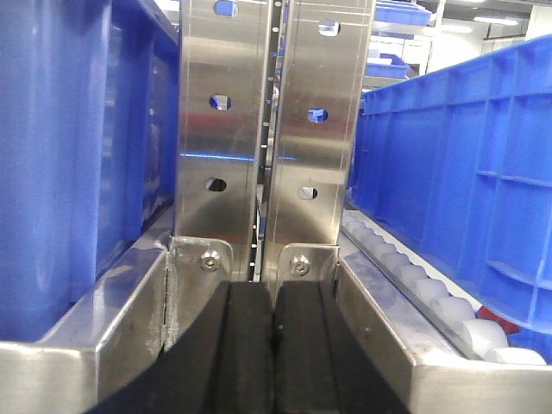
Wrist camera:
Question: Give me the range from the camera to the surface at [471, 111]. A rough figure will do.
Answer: Around 30 cm

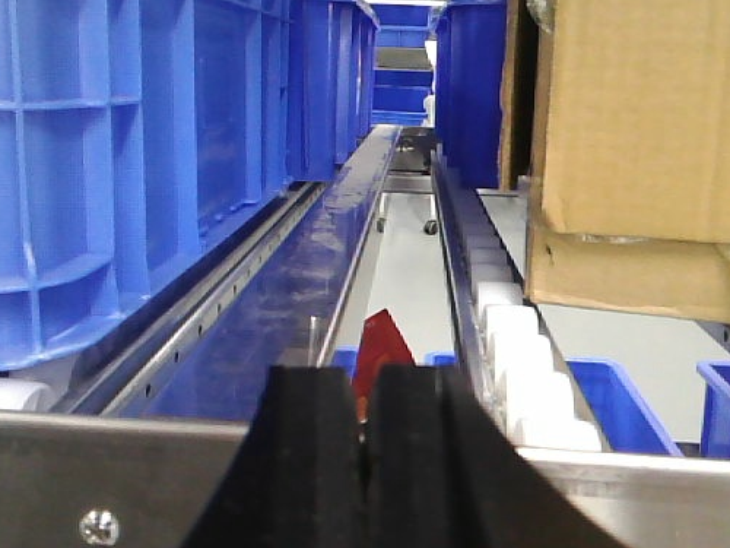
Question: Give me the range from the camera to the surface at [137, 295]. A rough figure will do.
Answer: Around 28 cm

